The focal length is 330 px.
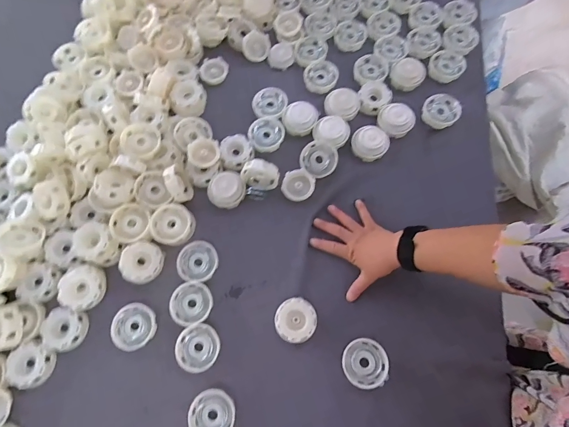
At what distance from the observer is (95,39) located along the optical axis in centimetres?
60.5

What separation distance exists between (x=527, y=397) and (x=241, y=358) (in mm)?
379

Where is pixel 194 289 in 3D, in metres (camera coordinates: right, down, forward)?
(-0.135, 0.115, 0.498)

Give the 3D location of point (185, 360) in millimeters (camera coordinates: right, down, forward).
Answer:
(-140, 207, 464)

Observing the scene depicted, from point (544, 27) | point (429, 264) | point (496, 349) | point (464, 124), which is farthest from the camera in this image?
point (544, 27)

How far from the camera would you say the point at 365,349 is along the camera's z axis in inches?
18.25

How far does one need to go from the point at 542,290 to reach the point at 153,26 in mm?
685

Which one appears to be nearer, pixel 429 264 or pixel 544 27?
pixel 429 264

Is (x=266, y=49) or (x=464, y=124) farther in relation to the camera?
(x=266, y=49)

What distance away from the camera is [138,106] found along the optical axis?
0.564 m

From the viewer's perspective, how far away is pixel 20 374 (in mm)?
463

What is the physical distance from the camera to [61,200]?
0.504 metres

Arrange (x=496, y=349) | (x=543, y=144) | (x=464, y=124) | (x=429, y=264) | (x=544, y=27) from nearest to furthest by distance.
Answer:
(x=429, y=264)
(x=496, y=349)
(x=464, y=124)
(x=543, y=144)
(x=544, y=27)

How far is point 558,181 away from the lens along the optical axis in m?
0.805

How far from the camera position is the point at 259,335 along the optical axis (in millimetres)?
501

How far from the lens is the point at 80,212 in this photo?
53.6 centimetres

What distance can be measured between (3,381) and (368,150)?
2.058 ft

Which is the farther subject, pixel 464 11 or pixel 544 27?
pixel 544 27

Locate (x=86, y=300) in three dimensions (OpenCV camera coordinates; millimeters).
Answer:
(-290, 128, 483)

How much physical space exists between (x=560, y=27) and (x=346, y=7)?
0.746 m

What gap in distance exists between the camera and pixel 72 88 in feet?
1.950

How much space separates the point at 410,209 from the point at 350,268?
0.154 m

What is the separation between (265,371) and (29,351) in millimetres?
338
